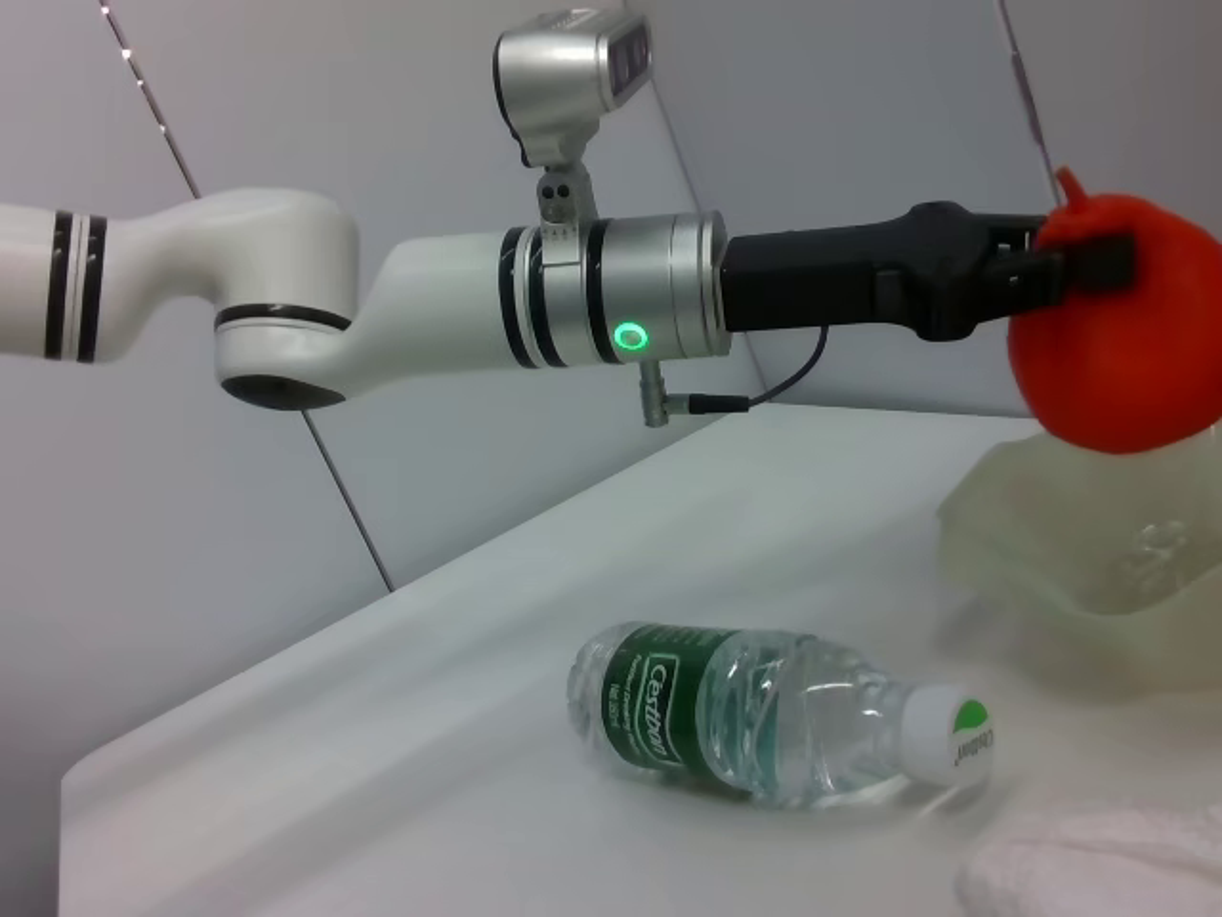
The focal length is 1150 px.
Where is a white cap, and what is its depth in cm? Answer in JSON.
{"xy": [944, 721], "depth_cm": 37.4}
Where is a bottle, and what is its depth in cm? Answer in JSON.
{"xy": [774, 715], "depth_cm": 40.8}
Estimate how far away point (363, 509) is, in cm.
89.1
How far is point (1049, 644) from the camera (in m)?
0.47
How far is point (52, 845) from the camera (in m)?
0.82
